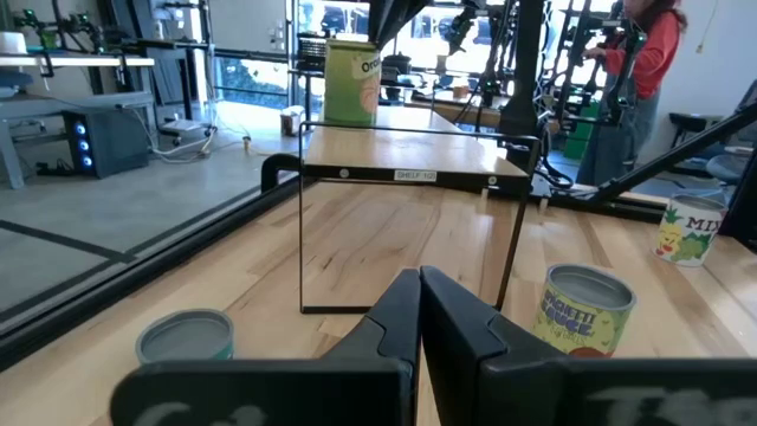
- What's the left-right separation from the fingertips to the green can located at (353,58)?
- Close to 4 cm to the left.
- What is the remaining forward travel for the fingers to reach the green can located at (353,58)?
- 36 cm along the approach axis.
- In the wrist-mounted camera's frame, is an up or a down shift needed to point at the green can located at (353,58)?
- Looks like up.
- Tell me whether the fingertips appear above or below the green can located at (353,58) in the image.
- In the image, the fingertips are below the green can located at (353,58).
